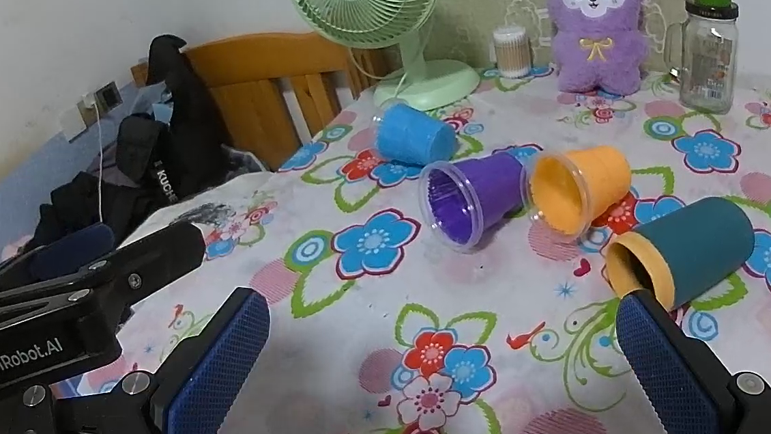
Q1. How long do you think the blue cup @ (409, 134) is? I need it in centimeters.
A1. 9.0 cm

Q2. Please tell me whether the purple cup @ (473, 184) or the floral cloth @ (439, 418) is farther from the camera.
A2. the purple cup

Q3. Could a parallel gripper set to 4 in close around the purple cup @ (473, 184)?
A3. yes

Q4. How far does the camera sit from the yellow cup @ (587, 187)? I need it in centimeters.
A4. 31.7 cm

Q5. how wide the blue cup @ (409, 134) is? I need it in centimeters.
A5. 6.0 cm

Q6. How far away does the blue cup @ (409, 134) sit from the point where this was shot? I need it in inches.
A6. 18.0 in

